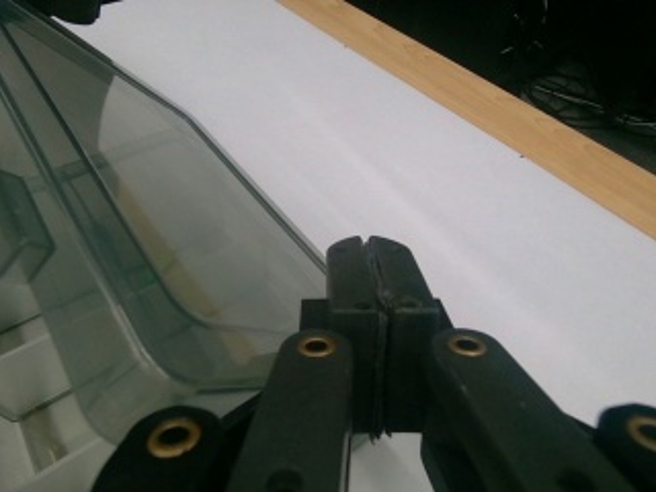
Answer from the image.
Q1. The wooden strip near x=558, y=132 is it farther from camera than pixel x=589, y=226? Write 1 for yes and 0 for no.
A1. 1

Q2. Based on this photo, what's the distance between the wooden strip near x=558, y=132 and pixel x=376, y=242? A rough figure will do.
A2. 356 mm.

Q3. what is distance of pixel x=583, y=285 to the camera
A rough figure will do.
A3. 256 mm.

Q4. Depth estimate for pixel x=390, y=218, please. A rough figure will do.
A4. 282 mm.

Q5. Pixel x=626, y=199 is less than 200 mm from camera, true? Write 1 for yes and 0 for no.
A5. 0

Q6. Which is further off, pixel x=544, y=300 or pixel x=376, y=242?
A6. Pixel x=544, y=300.

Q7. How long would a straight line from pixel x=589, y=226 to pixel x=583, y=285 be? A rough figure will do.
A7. 52 mm.

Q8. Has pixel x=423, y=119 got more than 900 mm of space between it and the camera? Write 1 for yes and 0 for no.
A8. 0

